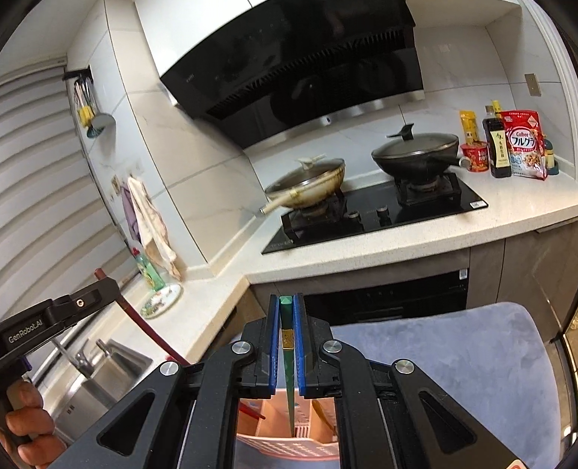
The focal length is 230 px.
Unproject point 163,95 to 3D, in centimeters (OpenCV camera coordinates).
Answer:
(-48.6, -55.1, 69.4)

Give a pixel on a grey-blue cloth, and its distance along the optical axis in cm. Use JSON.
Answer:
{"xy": [455, 368], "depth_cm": 25.5}

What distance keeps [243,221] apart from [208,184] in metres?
0.242

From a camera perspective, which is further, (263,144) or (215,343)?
(263,144)

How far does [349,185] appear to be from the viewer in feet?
3.434

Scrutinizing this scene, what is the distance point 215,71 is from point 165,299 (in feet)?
2.803

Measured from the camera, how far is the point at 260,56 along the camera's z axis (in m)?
0.595

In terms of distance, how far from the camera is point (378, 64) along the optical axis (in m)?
0.645

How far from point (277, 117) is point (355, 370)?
1.014m

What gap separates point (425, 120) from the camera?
807 millimetres

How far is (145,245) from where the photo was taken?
73.1cm

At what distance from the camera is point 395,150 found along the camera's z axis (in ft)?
2.073

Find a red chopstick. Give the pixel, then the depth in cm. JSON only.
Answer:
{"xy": [252, 412], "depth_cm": 24.7}

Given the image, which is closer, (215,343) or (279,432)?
(279,432)

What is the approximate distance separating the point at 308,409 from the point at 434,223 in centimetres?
54.1

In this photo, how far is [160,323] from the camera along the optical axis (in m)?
0.637

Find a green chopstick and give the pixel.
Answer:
[288,372]

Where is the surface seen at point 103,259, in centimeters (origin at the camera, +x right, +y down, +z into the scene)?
(-82.6, 10.3, 79.0)

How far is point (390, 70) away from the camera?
0.655 metres

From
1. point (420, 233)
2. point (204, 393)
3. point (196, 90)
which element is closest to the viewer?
point (204, 393)
